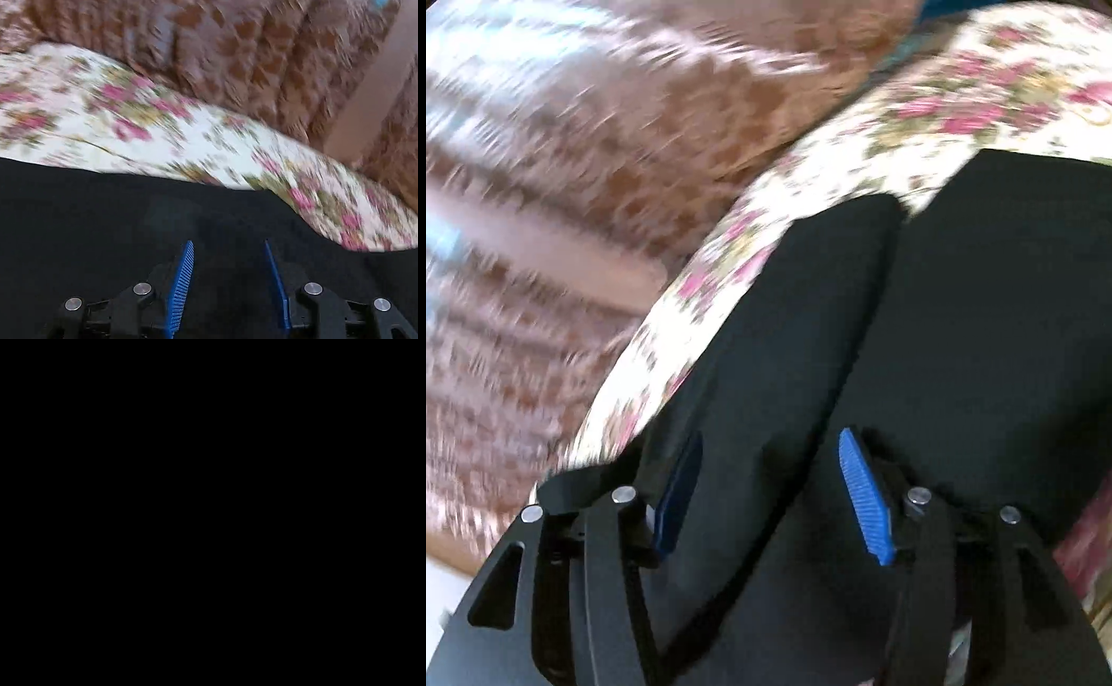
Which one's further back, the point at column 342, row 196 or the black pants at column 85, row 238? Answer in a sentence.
Looking at the point at column 342, row 196 and the black pants at column 85, row 238, the one further back is the point at column 342, row 196.
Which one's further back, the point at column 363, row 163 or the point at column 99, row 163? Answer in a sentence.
Looking at the point at column 363, row 163 and the point at column 99, row 163, the one further back is the point at column 363, row 163.
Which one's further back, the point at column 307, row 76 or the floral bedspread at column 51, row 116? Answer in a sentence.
Looking at the point at column 307, row 76 and the floral bedspread at column 51, row 116, the one further back is the point at column 307, row 76.
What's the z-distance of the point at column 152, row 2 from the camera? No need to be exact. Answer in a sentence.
From the viewpoint of this photo, the point at column 152, row 2 is 36 cm away.
